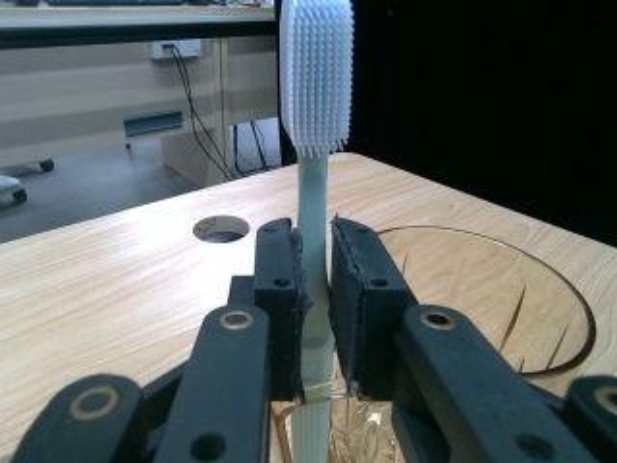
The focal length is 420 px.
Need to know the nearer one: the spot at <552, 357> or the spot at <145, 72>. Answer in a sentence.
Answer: Depth-wise, of the spot at <552, 357> and the spot at <145, 72>, the nearer is the spot at <552, 357>.
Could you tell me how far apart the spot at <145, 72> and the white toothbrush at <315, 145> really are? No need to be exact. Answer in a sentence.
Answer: The spot at <145, 72> and the white toothbrush at <315, 145> sit about 56 inches from each other.
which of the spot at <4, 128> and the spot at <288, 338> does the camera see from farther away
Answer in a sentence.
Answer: Of the spot at <4, 128> and the spot at <288, 338>, the one with the larger depth is the spot at <4, 128>.
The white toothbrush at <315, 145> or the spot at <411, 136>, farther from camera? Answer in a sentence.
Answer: In terms of distance to the camera, between the white toothbrush at <315, 145> and the spot at <411, 136> the larger belongs to the spot at <411, 136>.
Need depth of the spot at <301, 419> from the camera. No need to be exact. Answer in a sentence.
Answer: Measured from the camera, the spot at <301, 419> is 4 inches away.
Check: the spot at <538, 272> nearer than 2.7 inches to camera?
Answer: no
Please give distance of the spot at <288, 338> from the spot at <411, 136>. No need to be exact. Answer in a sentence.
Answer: The vector from the spot at <288, 338> to the spot at <411, 136> has a length of 48 inches.
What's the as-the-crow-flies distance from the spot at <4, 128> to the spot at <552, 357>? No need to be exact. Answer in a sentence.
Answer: The distance from the spot at <4, 128> to the spot at <552, 357> is 55 inches.
